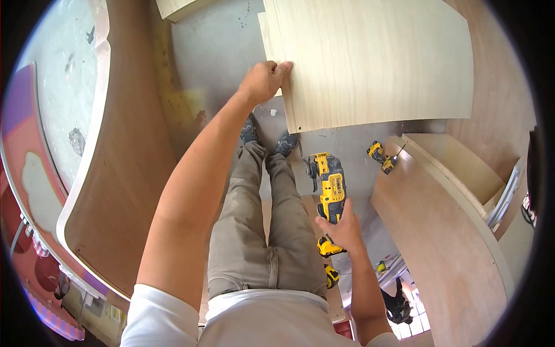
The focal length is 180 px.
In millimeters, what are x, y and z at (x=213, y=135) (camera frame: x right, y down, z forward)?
(-81, -52, 243)

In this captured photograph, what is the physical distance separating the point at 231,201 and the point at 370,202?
128.7 cm

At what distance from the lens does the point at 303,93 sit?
371mm

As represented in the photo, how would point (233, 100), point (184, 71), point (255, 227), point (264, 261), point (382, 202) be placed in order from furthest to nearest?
point (382, 202)
point (184, 71)
point (255, 227)
point (264, 261)
point (233, 100)

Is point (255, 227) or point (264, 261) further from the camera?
point (255, 227)

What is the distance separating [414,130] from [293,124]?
1.30 m

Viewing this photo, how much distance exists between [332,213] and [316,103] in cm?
27.1

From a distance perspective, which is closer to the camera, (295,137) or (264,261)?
(264,261)

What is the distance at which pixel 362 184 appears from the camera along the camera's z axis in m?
1.24

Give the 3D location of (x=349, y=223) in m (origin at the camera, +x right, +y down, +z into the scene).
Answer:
(0.190, 0.125, 0.380)

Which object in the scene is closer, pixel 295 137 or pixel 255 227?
pixel 255 227

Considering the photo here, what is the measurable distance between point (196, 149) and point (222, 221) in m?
0.35

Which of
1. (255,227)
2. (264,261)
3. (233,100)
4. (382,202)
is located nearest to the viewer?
(233,100)

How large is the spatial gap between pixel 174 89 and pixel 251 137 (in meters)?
0.55

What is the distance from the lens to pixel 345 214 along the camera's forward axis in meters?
0.40

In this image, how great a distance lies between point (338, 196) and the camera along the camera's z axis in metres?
0.41

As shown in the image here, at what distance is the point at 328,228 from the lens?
400mm

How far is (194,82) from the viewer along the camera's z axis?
2.725ft

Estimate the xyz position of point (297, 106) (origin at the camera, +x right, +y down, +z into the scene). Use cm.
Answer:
(6.5, -15.0, 38.9)

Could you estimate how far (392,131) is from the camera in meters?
1.01

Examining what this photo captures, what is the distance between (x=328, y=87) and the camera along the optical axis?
36.2 cm

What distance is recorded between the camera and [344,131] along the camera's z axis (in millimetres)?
1024

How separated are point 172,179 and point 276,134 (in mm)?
852
